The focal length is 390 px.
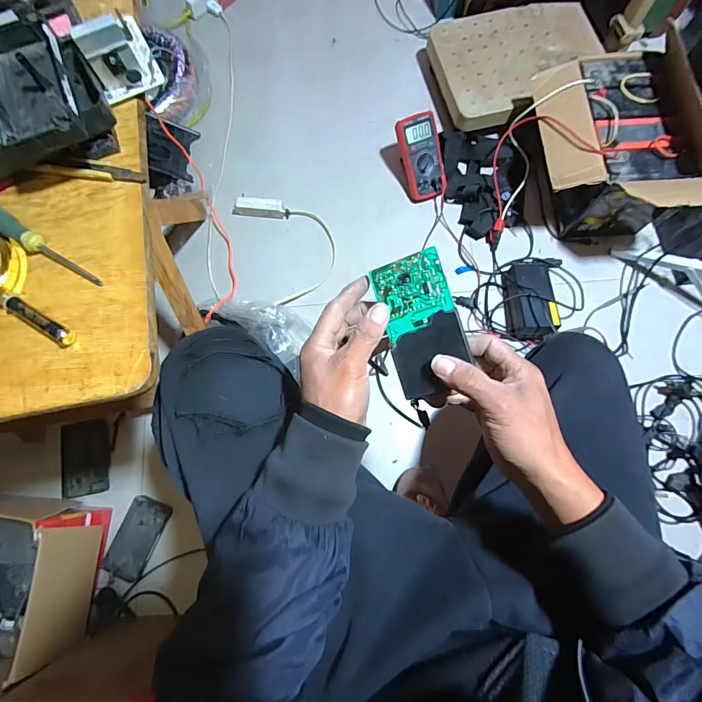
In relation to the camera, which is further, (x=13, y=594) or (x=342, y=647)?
(x=13, y=594)

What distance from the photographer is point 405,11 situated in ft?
3.645

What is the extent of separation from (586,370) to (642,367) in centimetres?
51.6

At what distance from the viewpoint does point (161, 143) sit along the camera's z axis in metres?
0.942

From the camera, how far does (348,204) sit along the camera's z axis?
3.316ft

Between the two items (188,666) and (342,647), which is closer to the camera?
(188,666)

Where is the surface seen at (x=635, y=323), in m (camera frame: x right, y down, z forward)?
(0.644, -0.063, 0.886)

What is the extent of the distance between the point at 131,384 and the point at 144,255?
0.411 ft

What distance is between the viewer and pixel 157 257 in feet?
2.051

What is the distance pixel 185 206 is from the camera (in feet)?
2.773

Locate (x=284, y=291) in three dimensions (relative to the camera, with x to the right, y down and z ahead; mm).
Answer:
(-159, -143, 934)

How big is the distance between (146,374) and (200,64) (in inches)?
44.32

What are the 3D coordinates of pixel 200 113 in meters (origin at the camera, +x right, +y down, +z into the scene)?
(-0.409, -0.644, 1.063)

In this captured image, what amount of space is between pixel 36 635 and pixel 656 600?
0.828 m

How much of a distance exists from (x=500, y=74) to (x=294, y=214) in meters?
0.604

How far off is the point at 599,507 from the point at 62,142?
0.541 meters

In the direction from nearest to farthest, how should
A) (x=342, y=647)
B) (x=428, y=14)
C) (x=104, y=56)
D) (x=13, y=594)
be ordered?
(x=342, y=647) → (x=104, y=56) → (x=13, y=594) → (x=428, y=14)

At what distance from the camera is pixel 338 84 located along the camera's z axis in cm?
109.6

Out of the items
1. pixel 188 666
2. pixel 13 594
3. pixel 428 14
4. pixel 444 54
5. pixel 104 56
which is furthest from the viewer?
pixel 428 14

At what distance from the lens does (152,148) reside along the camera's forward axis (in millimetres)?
921

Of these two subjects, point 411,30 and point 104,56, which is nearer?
point 104,56

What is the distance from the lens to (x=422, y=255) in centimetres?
35.1

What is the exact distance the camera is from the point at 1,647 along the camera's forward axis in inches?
27.41
